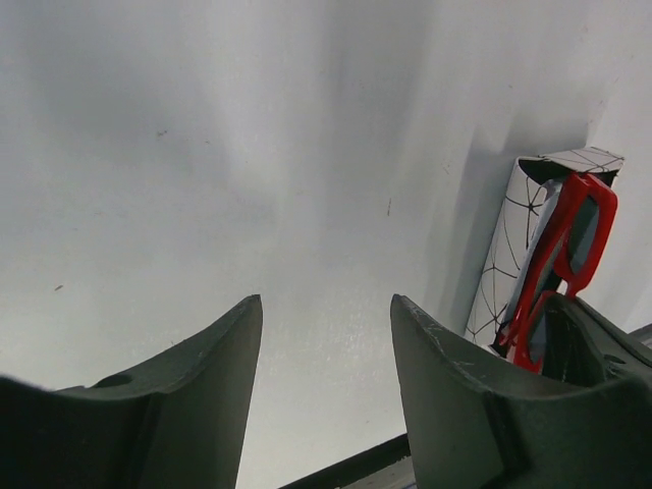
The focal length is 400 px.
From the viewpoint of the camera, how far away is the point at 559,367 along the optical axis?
231 millimetres

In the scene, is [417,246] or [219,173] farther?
[417,246]

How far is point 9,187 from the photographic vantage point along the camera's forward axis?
0.128 m

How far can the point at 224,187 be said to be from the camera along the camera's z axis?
6.41 inches

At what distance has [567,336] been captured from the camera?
0.227 metres

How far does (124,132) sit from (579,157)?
9.90 inches

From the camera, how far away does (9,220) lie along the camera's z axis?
13.3 cm

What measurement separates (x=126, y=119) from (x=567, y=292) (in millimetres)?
254

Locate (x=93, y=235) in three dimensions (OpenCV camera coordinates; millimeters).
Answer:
(-88, -4, 147)

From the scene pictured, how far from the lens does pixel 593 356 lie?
193 mm

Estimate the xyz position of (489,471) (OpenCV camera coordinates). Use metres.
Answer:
(0.026, 0.037, 0.065)

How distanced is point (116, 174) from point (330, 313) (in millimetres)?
135

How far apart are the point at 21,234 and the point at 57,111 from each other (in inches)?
1.78

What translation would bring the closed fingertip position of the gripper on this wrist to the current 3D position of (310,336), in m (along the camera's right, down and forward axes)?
(-0.009, 0.035, 0.084)

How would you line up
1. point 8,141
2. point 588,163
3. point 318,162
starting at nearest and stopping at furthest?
1. point 8,141
2. point 318,162
3. point 588,163

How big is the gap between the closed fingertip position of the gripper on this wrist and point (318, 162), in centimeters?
6.3

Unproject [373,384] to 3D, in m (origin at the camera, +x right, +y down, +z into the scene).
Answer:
(0.033, 0.102, 0.296)

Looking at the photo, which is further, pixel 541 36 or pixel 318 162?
pixel 541 36

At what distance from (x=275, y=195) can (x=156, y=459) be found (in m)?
0.127

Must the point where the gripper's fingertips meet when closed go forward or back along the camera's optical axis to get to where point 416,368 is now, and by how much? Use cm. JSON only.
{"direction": "back", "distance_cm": 4.2}

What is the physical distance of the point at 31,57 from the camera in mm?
115

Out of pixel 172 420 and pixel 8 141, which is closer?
pixel 172 420

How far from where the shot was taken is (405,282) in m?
0.252

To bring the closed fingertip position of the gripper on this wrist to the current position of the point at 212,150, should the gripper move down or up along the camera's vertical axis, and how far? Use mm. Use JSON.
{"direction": "up", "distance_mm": 55}

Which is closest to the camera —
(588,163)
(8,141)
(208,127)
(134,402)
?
(134,402)

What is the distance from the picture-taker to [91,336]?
0.547 feet

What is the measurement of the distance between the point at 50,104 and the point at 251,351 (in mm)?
100
